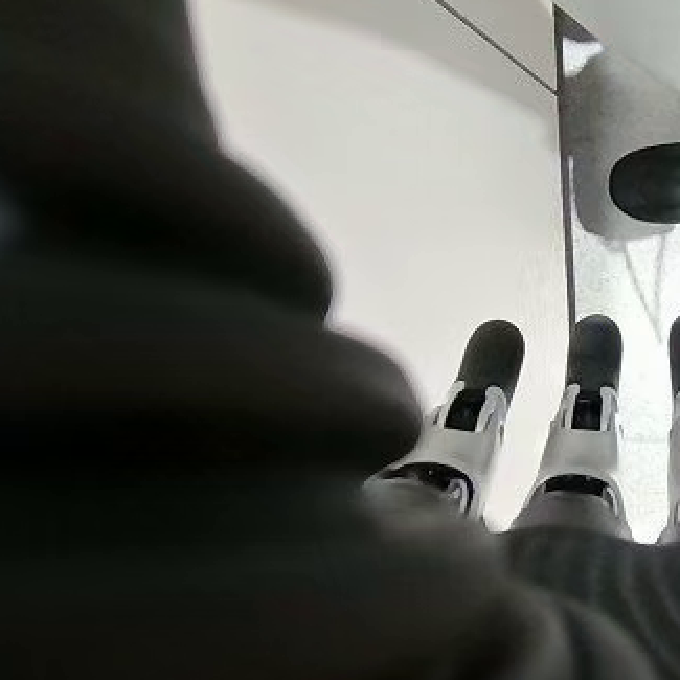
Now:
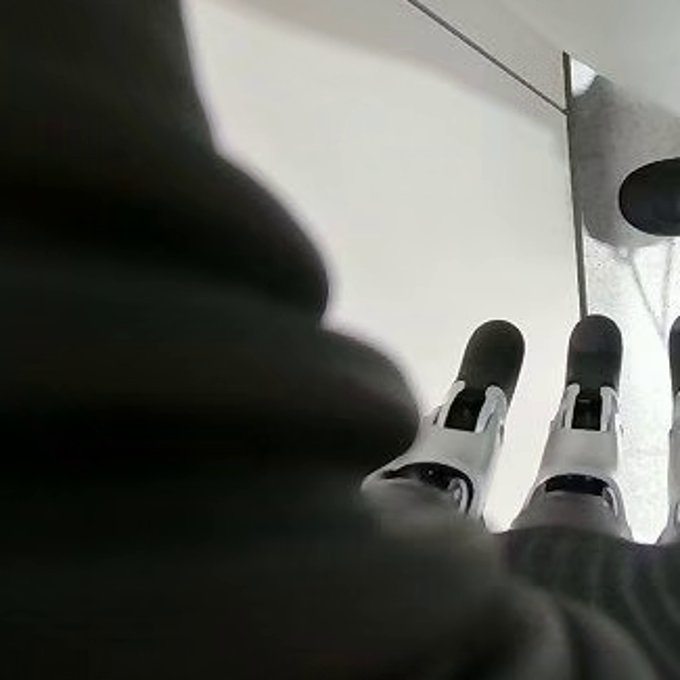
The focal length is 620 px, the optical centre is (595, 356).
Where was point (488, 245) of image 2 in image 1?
[475, 226]
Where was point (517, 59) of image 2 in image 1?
[508, 38]
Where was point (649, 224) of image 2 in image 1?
[639, 211]
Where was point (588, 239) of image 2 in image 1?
[577, 228]
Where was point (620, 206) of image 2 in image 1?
[610, 192]
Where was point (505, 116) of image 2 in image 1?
[494, 95]
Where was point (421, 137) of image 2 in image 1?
[407, 112]
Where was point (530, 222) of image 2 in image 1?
[518, 205]
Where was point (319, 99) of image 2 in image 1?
[301, 68]
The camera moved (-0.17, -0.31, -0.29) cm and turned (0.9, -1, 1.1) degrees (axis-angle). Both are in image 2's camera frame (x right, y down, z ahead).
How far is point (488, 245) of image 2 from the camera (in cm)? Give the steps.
Same point in image 1: (475, 226)
Lens distortion: small
Corrected for the turn = (475, 226) rotated by (-0.9, 1, -1.1) degrees = (484, 239)
Shift in y = 239 - 245 = -6 px, too small to triangulate
Estimated depth: about 35.5 cm
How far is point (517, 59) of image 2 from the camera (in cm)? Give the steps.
Same point in image 1: (508, 38)
Lens distortion: small
Corrected for the turn = (508, 38) rotated by (-0.9, 1, -1.1) degrees = (514, 53)
Shift in y = 53 - 59 = -6 px, too small to triangulate
Estimated depth: about 39.0 cm
